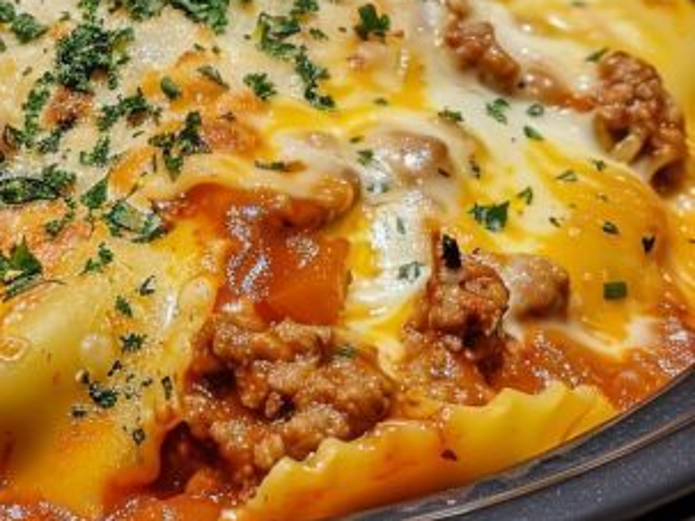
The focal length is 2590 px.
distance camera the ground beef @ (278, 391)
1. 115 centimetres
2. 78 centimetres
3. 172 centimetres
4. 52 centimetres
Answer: 4
